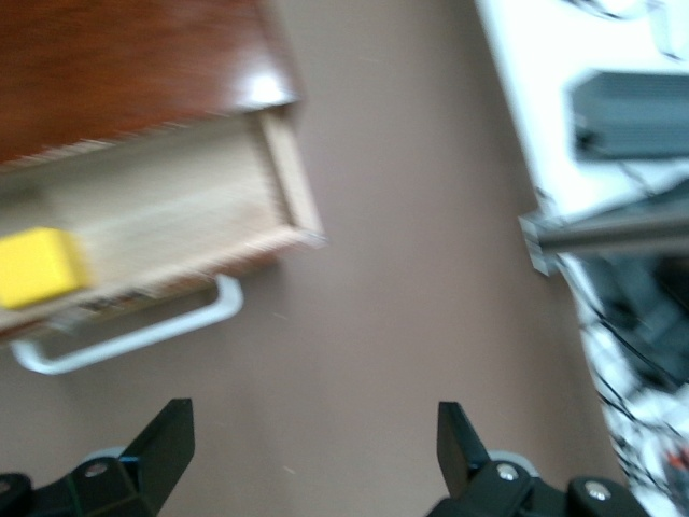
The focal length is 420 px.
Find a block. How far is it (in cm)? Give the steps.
Location: (38, 267)
Edges: (27, 231), (48, 300)
Apparent size = sqrt((48 - 27)^2 + (300 - 231)^2) = 72 px
Real size: about 5.3 cm
Depth = focal length * real size / apparent size = 420 * 5.3 / 72 = 30.9 cm
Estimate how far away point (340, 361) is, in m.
0.528
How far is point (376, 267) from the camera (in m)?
0.544
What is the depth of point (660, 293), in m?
0.589
